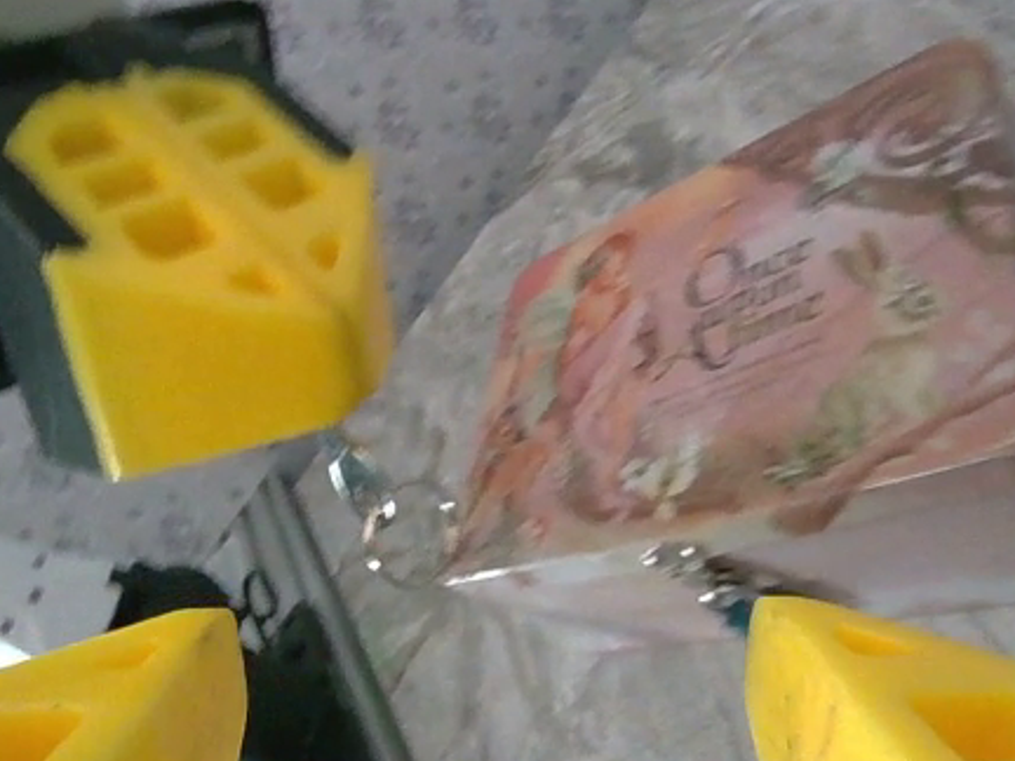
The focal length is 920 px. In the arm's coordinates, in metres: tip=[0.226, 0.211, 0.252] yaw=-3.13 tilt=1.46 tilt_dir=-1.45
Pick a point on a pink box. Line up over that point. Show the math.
Pink box: at (823, 367)
Where the gripper would land: below the picture
Error right in the picture ≈ 0.005 m
Error up in the picture ≈ 0.168 m
Picture right, in the arm's axes = (cos(yaw), sin(yaw)) = (cos(-3.13), sin(-3.13)) = (-1.000, -0.012)
Picture up, in the arm's axes = (-sin(yaw), cos(yaw)) = (0.012, -1.000)
Move = error right × picture right + error up × picture up = 0.005 × (-1.000, -0.012) + 0.168 × (0.012, -1.000) = (-0.003, -0.168) m
Target = tip + move = (0.226, 0.211) + (-0.003, -0.168) = (0.223, 0.043) m
Distance to move = √((-0.003)² + (-0.168)²) = 0.168 m
Lined up already (within 0.02 m)? 0.168 ≥ 0.02, so no
